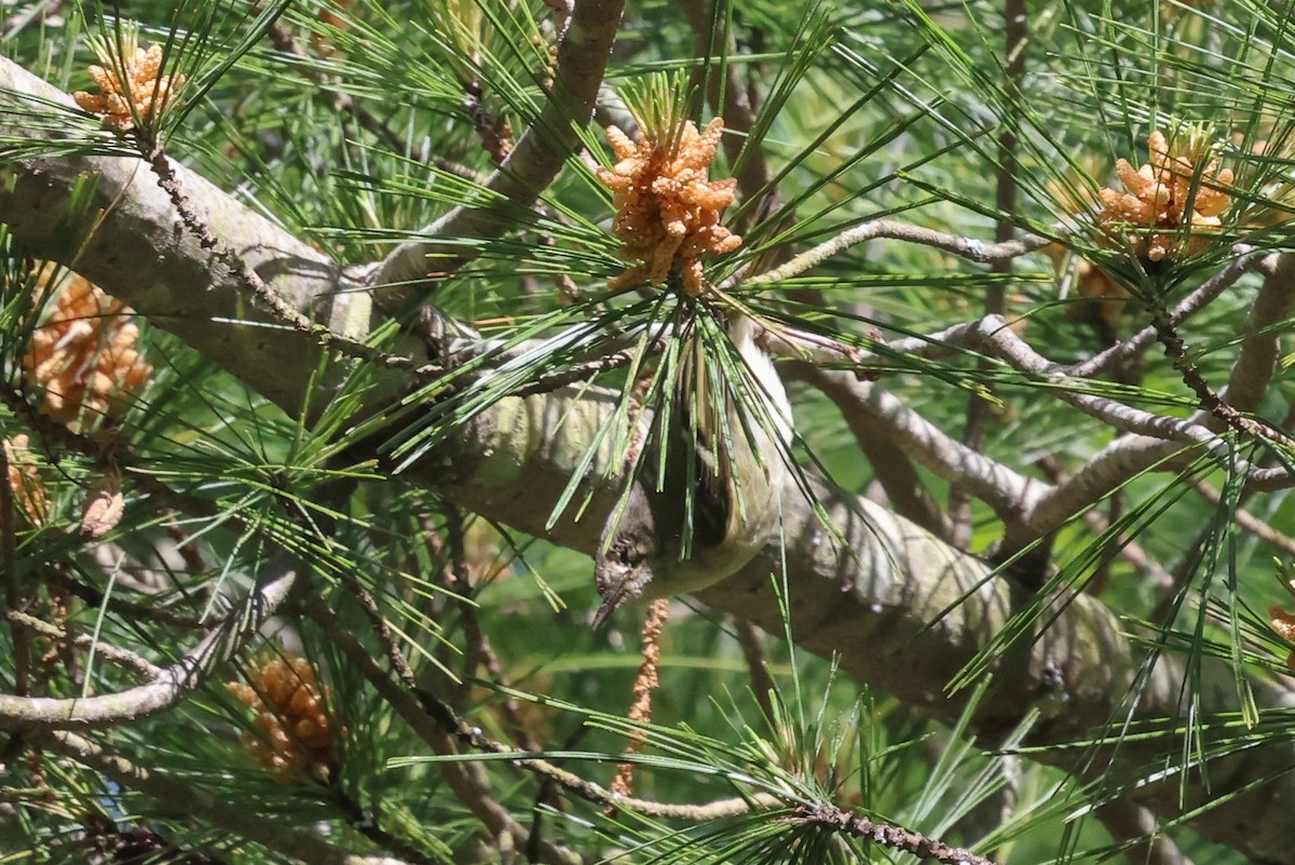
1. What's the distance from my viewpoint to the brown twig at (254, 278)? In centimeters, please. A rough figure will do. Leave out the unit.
62
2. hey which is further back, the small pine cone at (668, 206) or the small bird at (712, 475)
small bird
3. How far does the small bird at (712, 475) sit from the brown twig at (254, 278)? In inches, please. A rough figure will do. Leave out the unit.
6
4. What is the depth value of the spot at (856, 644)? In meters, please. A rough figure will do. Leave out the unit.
0.85
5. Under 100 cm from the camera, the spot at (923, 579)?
Yep.
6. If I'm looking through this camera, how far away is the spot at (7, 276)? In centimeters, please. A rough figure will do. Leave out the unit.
70
